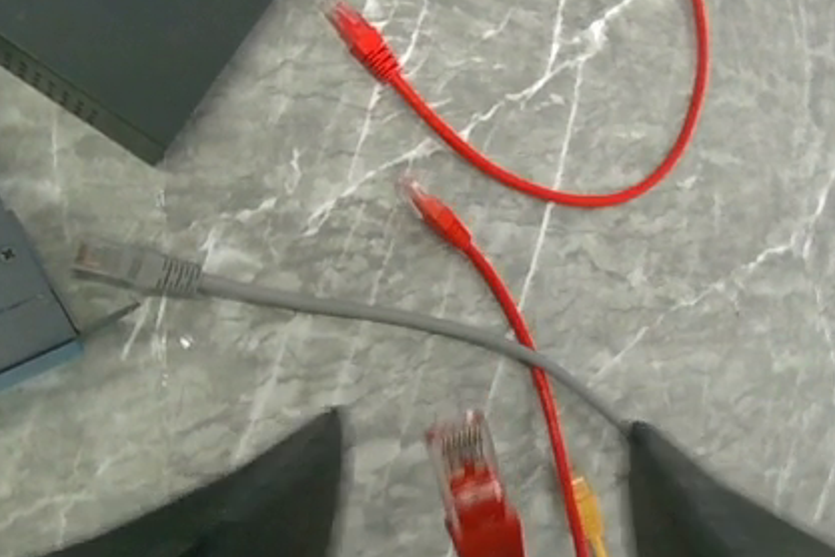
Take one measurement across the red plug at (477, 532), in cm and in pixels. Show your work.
True span ≈ 1.3 cm
Endpoints: (453, 541), (519, 517)
Apparent span = √((519 - 453)² + (541 - 517)²) = 70 px
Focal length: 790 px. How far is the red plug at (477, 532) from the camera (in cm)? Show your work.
Distance = focal length · true span / apparent span = 790 · 1.3 / 70 = 14.7 cm
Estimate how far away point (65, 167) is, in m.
0.279
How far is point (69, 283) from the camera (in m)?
0.277
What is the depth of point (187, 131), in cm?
30.5
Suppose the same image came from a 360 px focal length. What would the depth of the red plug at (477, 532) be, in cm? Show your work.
Distance = focal length · true span / apparent span = 360 · 1.3 / 70 = 6.7 cm
